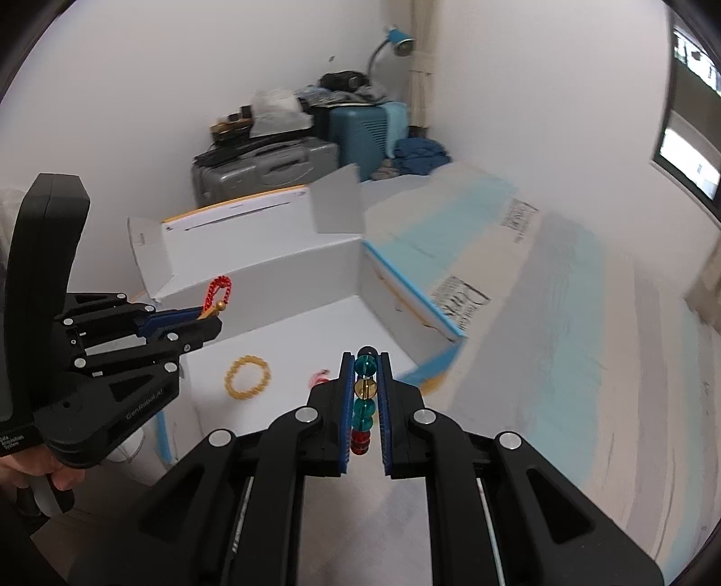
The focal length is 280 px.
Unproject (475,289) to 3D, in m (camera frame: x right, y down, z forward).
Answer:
(0.235, -0.011, 0.575)

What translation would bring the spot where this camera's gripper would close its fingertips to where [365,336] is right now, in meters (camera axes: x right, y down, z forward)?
(-0.004, 0.031, 0.315)

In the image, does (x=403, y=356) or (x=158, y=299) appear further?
(x=403, y=356)

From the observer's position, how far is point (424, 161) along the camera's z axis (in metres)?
1.002

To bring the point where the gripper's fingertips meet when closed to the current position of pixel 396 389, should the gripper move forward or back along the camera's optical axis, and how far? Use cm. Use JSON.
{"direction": "back", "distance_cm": 3.6}

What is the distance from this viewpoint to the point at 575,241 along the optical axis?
770 mm

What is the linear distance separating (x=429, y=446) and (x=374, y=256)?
1.205 ft

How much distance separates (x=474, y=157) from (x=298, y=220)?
86.3cm

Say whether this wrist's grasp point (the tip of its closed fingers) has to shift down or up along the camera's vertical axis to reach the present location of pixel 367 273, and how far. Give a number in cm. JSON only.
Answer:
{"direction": "up", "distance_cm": 7.0}

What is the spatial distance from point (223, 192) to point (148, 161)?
0.343 m

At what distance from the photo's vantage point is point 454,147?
3.486ft

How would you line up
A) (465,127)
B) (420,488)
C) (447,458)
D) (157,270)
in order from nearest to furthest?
(447,458)
(420,488)
(157,270)
(465,127)

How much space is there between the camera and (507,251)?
0.704 metres

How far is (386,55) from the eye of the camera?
90.6 centimetres

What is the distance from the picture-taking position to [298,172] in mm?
770

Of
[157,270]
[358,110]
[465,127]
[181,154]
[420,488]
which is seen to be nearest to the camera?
[420,488]

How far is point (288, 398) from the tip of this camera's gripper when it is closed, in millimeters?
267

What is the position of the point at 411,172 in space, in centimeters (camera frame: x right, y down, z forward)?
(17.1, -47.6, 101.3)

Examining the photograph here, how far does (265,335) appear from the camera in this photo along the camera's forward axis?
42.5 centimetres

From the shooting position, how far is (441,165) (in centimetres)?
102.5

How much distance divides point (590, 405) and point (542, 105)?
102.5 cm

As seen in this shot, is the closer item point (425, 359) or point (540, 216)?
point (425, 359)

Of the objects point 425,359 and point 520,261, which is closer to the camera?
point 425,359

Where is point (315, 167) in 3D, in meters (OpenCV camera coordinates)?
(-0.166, -0.401, 0.807)

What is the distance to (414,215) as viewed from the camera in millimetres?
776

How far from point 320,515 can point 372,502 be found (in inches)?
2.50

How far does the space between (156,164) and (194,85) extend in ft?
0.913
